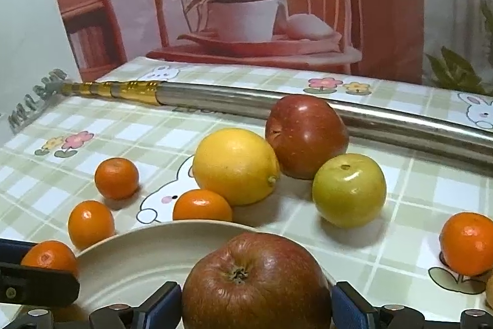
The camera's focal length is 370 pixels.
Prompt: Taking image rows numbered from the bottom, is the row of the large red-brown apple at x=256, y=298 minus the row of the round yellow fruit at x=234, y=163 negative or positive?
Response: negative

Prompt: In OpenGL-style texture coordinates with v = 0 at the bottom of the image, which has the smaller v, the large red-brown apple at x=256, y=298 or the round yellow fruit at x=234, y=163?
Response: the large red-brown apple

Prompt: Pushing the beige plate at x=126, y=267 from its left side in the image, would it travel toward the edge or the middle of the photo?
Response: the middle

